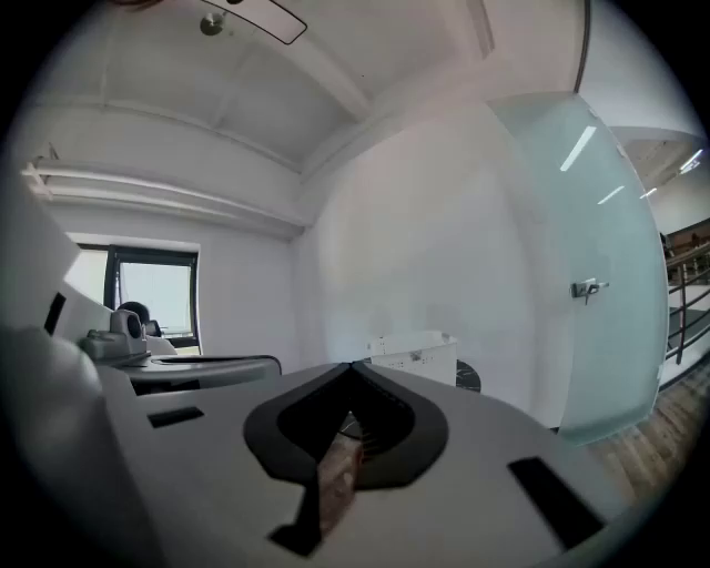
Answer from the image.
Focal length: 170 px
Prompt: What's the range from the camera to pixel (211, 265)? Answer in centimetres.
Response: Approximately 133 cm.

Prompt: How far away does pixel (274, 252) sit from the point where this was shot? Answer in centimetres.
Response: Pixel (274, 252) sits about 191 cm away.

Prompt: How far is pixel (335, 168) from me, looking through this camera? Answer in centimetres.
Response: About 161 cm from the camera.

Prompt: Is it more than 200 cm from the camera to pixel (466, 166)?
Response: no

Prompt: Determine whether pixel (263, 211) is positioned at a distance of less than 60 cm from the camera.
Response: no

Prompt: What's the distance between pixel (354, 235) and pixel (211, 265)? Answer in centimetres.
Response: Estimated: 141 cm.

